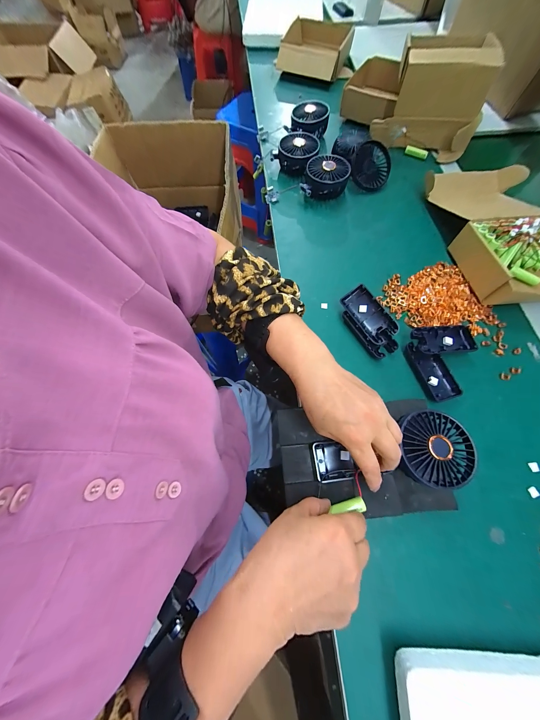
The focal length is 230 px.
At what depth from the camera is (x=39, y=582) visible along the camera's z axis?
0.396 feet

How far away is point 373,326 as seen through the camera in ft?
1.18

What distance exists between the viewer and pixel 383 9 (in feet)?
2.37

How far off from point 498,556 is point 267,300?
0.41m

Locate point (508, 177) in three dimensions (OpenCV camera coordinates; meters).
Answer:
(0.465, -0.355, 0.442)

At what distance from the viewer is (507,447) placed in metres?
0.31

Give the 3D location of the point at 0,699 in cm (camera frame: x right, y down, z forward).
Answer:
(-12.3, 15.5, 10.4)

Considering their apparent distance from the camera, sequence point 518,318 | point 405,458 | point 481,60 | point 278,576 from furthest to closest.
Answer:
1. point 481,60
2. point 518,318
3. point 405,458
4. point 278,576

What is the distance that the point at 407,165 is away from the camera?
0.52 metres

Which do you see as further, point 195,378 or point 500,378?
point 500,378

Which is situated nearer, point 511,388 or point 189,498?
point 189,498

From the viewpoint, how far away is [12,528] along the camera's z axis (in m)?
0.11

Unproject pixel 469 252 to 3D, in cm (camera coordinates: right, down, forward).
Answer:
(34.4, -18.5, 39.2)

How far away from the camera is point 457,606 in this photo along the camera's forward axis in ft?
0.83

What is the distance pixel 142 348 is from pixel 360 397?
0.20 meters

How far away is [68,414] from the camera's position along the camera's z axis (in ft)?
0.46

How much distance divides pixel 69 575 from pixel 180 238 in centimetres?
26.5

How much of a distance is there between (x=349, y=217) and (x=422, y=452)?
0.43 metres

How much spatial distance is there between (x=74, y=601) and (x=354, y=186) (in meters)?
0.68

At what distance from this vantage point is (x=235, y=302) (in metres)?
0.26

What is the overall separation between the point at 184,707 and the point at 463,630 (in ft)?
0.94

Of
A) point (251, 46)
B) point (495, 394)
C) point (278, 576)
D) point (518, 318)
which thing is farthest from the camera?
point (251, 46)

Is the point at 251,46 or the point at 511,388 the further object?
the point at 251,46
